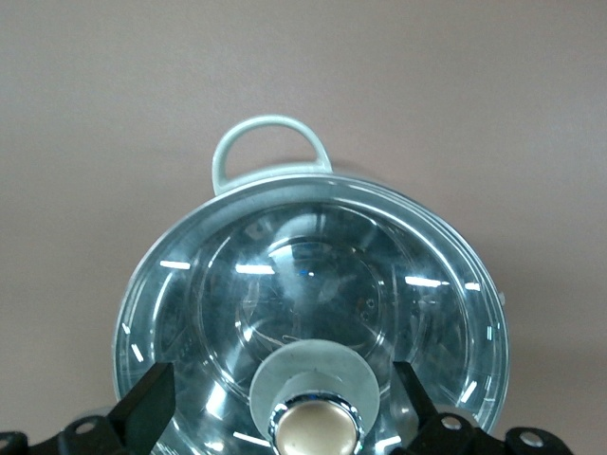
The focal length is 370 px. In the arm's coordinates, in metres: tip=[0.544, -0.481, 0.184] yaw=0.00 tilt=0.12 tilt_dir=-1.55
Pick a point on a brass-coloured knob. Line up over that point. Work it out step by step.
Brass-coloured knob: pixel (315, 429)
Spot straight below the gripper: (286, 344)
Gap right in the image ≈ 0.014 m
Gap up in the image ≈ -0.028 m
Image right, in the arm's axes = (cos(yaw), sin(yaw)) = (cos(0.00), sin(0.00)) = (1.000, 0.000)
Image up, in the arm's axes = (-sin(yaw), cos(yaw)) = (0.000, 1.000)
Move = gap right · image right + gap up · image up = 0.014 · (1.000, 0.000) + (-0.028) · (0.000, 1.000) = (0.014, -0.028) m
Target = tip + move = (0.544, -0.481) + (0.014, -0.028) = (0.558, -0.509) m
Length of the move = √(0.014² + (-0.028)²) = 0.031 m
Lined up before moving (within 0.02 m)? 0.031 ≥ 0.02, so no
